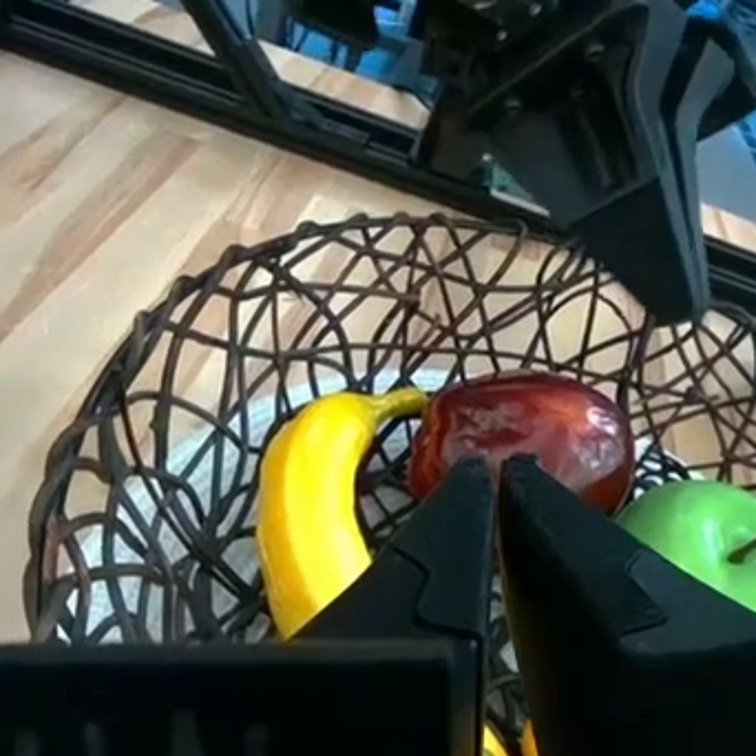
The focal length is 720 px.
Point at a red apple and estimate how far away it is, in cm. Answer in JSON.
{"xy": [540, 414], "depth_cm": 26.2}
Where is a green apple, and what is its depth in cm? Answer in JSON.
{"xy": [712, 529], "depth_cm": 26.9}
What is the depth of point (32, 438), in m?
0.302
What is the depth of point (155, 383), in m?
0.343
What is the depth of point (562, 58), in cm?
17.5
